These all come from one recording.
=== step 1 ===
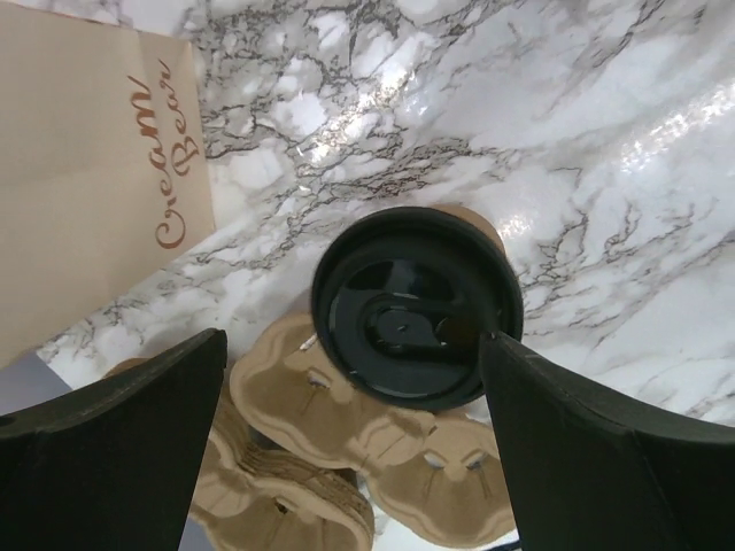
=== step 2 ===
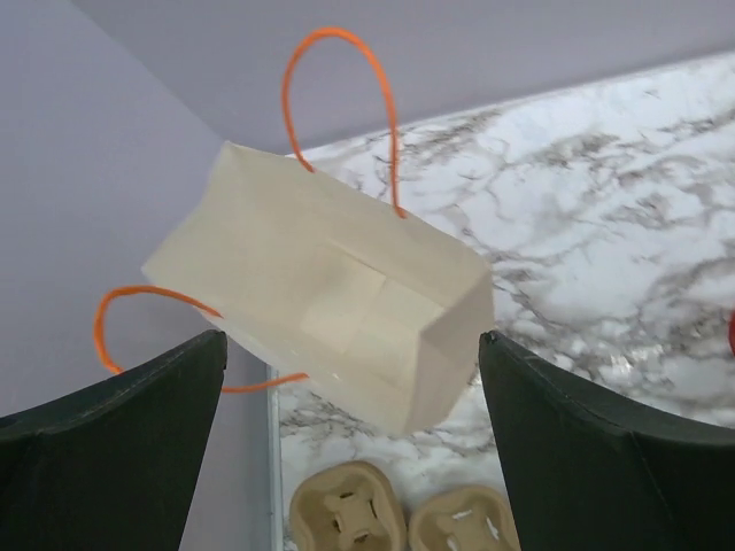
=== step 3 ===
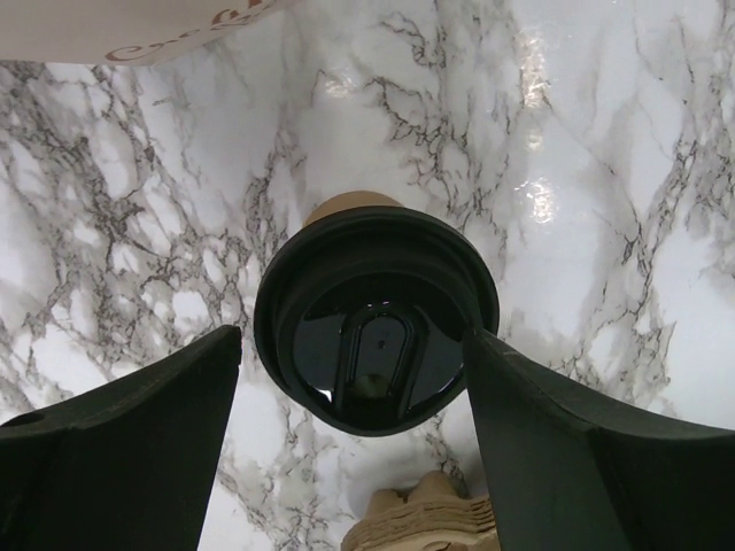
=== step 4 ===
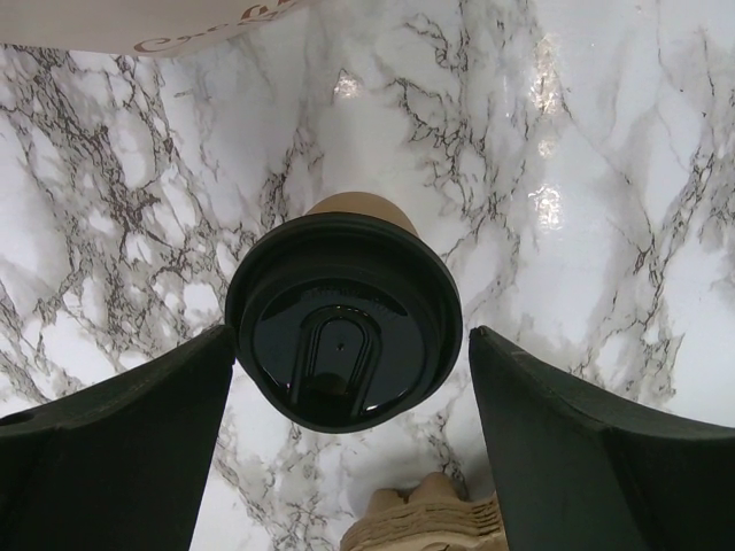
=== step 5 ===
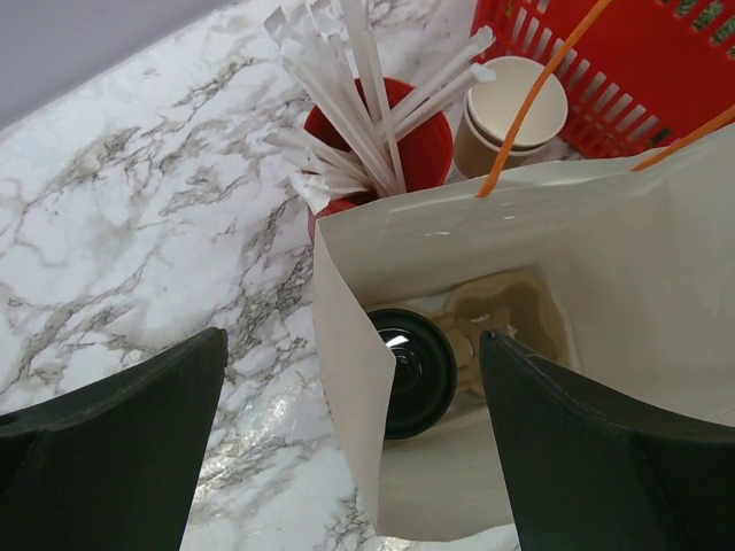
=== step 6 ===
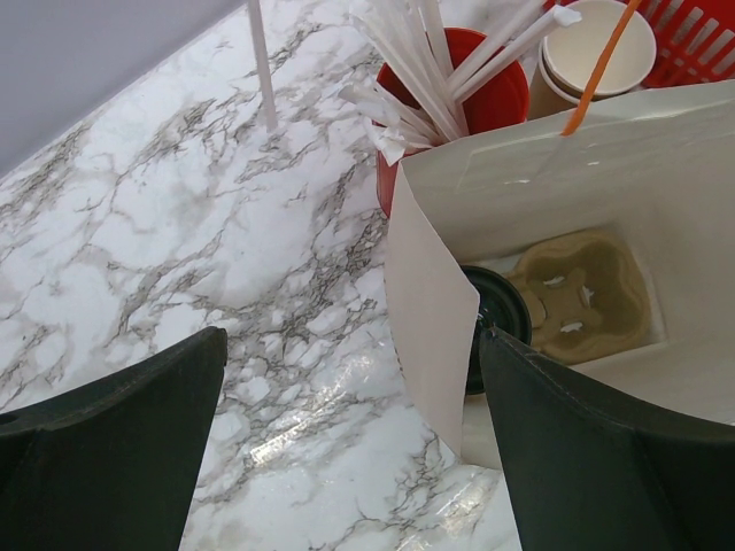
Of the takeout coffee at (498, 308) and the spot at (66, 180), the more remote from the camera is the spot at (66, 180).
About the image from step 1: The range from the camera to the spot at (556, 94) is 231mm.
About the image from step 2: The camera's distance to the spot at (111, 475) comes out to 83mm.
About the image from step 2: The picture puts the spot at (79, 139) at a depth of 370mm.
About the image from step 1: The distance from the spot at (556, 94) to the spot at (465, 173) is 60mm.
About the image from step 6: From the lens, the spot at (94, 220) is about 458mm away.
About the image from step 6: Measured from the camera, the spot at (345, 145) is 464mm away.
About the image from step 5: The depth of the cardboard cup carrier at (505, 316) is 416mm.
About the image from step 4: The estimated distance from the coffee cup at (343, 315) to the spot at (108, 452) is 77mm.
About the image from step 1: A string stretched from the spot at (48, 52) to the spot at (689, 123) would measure 286mm.
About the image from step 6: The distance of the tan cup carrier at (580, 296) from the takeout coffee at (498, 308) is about 157mm.
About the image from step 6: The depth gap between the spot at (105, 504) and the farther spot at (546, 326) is 302mm.
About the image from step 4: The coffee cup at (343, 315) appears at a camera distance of 143mm.
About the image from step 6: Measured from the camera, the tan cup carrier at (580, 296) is 412mm away.
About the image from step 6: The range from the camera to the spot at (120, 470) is 87mm.
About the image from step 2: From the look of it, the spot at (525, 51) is 493mm from the camera.
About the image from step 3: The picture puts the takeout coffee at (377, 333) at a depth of 155mm.
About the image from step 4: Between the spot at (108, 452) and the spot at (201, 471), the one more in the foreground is the spot at (108, 452).
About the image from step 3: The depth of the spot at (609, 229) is 247mm.
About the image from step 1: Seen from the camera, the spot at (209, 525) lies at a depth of 316mm.
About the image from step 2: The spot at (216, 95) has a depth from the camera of 520mm.
